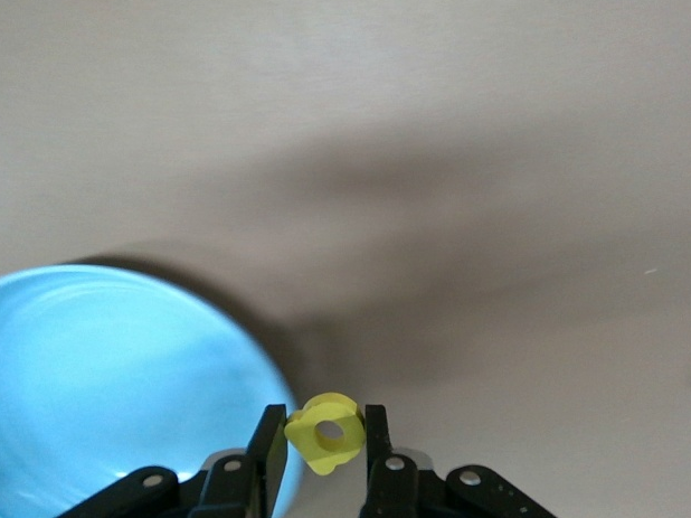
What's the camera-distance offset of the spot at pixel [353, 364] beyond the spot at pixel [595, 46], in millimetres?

54 mm

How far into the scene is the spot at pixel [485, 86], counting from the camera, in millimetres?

189 mm

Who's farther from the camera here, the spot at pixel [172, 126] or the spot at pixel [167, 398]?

The spot at pixel [167, 398]

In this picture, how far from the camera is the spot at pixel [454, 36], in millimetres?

183 mm

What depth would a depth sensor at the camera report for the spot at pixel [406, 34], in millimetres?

184 mm

